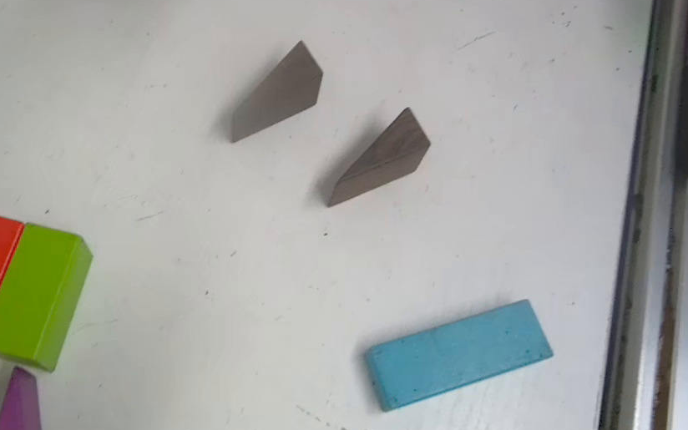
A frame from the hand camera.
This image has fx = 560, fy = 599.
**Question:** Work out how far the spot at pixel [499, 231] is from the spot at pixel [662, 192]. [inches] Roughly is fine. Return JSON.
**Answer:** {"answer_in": 4}

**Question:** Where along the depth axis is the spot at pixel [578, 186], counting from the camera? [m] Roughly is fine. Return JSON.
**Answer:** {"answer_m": 0.36}

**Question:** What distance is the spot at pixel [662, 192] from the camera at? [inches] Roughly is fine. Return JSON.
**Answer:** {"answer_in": 15}

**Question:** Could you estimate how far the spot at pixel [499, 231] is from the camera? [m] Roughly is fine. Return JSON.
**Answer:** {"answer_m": 0.34}

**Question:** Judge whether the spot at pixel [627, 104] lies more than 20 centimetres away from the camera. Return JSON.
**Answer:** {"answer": true}

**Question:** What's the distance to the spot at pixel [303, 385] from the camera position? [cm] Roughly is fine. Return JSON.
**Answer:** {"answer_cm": 29}

